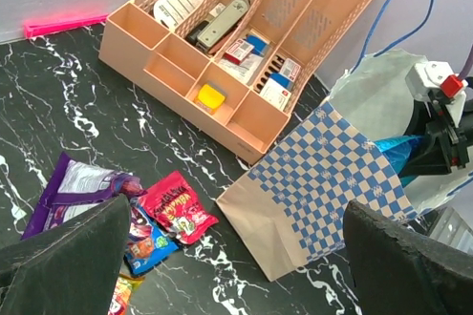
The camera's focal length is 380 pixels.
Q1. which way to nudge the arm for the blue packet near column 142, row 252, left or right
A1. Left.

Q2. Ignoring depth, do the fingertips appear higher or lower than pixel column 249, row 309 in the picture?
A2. Higher.

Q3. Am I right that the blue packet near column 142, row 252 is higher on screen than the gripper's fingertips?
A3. No.

